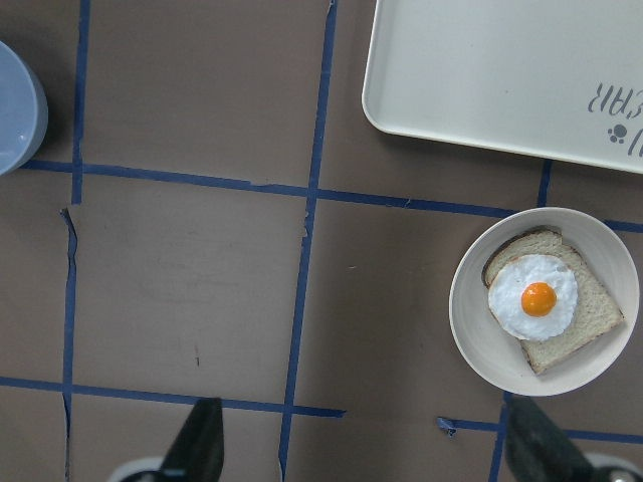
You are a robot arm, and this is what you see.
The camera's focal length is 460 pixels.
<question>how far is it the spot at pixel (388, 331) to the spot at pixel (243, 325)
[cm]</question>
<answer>approx. 15.7 centimetres</answer>
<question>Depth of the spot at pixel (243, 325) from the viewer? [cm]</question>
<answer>approx. 50.1 centimetres</answer>
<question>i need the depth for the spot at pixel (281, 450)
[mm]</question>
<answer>approx. 521 millimetres</answer>
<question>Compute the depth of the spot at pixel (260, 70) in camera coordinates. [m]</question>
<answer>approx. 0.466 metres</answer>
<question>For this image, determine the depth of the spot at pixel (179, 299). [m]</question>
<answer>approx. 0.496 metres</answer>
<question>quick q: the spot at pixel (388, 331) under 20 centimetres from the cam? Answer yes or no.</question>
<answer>no</answer>
